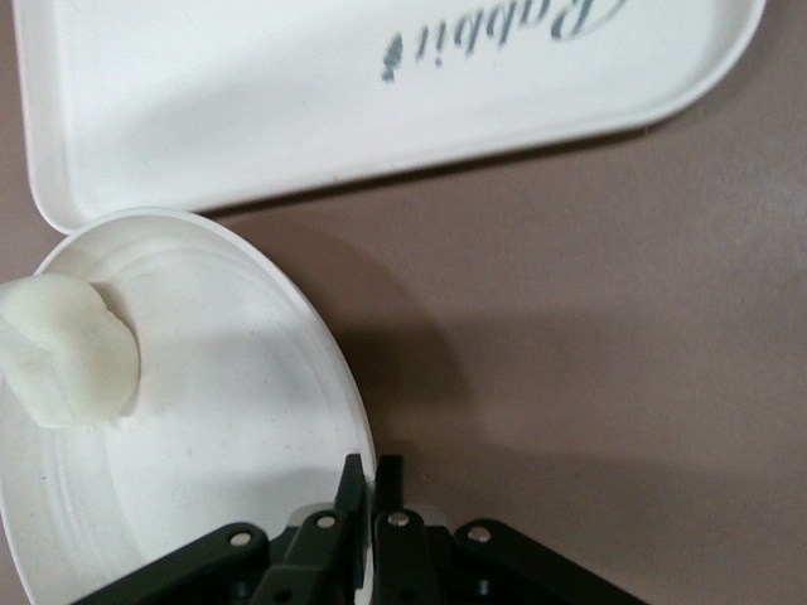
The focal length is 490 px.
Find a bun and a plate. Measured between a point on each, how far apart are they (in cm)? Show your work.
Bun: pixel (63, 354), depth ≈ 19.8 cm
Plate: pixel (214, 479), depth ≈ 20.6 cm
Gap in the image plane ≈ 8.0 cm
Depth gap = 20.6 − 19.8 = 0.8 cm
Distance = √(gap in the image plane² + depth gap²) = √(8.0² + 0.8²) = 8.0 cm
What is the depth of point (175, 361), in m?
0.213
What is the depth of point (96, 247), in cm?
20.3
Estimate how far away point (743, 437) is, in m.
0.143
